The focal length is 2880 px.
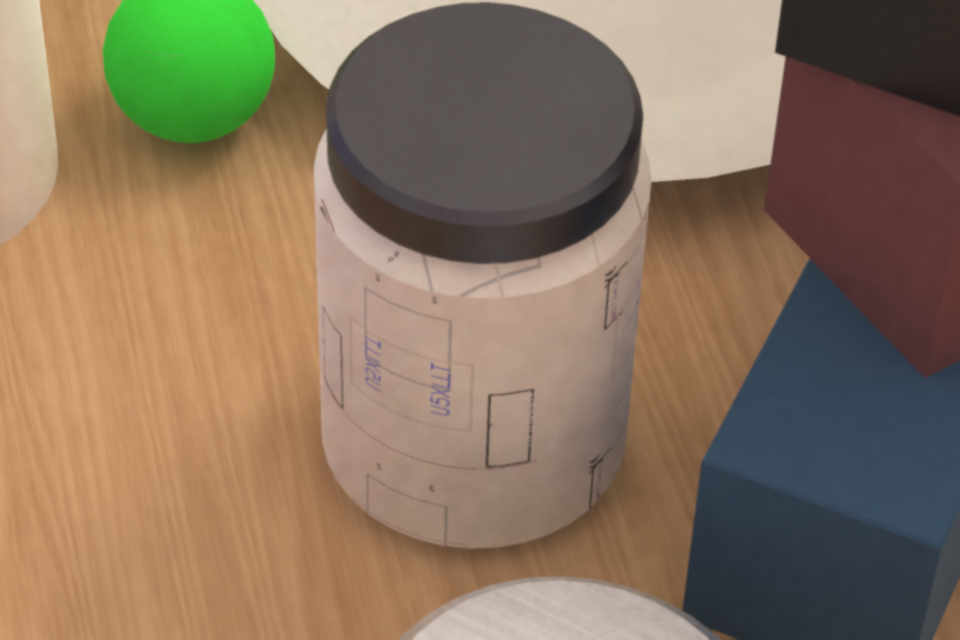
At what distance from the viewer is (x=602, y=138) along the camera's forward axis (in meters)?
0.577

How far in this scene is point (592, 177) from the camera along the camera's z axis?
0.570 meters

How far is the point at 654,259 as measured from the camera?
705 millimetres

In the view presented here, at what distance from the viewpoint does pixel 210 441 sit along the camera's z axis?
66.4cm

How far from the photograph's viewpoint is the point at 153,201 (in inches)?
28.10

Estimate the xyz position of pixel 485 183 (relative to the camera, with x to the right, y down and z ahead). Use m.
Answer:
(0.001, -0.027, 0.568)

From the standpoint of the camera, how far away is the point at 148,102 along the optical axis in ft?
2.303

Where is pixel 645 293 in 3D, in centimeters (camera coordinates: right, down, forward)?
(4.0, -0.6, 69.7)

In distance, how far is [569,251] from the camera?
1.898ft

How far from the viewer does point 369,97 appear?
584mm

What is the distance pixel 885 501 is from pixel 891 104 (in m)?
0.080

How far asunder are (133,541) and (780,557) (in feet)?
0.481

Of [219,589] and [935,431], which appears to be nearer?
[935,431]

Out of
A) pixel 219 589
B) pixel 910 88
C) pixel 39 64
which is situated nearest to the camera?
pixel 910 88

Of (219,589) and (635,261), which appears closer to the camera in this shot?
(635,261)

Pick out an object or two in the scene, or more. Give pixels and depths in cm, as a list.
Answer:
- jar [479,272]: 57.5 cm

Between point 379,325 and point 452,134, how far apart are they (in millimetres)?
44
